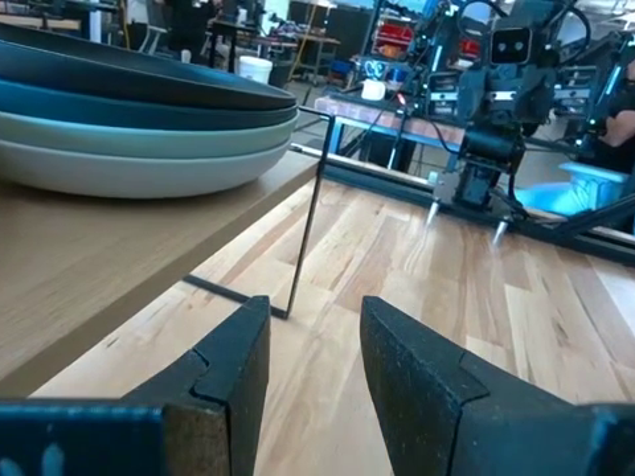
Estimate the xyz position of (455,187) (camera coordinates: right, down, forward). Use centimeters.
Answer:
(23.1, -8.5, 74.2)

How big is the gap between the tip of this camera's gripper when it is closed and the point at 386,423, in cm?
3.1

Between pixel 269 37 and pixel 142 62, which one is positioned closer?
pixel 142 62

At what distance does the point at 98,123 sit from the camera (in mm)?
145

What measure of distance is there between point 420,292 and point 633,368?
0.667ft

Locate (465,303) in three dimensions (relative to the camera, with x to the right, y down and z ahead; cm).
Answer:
(15.7, 7.0, 47.2)

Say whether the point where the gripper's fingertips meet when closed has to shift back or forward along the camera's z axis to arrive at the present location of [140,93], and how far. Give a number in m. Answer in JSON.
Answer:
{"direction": "forward", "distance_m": 0.036}

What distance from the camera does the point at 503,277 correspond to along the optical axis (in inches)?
21.69

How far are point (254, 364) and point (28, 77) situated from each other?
0.423 feet

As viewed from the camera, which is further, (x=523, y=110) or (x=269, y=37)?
(x=269, y=37)

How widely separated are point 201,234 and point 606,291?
22.90 inches

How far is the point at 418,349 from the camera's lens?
7.7cm

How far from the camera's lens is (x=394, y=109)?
183.6 centimetres

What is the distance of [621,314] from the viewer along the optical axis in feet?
1.722

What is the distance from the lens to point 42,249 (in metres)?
0.141

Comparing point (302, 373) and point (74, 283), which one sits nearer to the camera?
point (74, 283)

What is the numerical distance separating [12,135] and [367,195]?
0.630 m

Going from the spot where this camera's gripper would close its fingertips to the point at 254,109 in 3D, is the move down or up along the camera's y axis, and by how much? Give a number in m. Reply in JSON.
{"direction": "up", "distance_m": 0.077}

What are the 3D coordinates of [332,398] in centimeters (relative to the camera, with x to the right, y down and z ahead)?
(1.0, 11.5, 30.8)

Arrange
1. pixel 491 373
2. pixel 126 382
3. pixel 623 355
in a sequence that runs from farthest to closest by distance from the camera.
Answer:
pixel 623 355 > pixel 126 382 > pixel 491 373

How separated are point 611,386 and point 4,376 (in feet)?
1.492

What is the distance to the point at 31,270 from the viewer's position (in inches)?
5.11

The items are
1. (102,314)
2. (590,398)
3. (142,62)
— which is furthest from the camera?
(590,398)

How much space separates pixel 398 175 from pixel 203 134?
0.693 m

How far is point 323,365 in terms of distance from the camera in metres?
0.337

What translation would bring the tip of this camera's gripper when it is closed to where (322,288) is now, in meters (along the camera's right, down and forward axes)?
(0.003, 0.032, 0.330)

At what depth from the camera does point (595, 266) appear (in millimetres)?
647
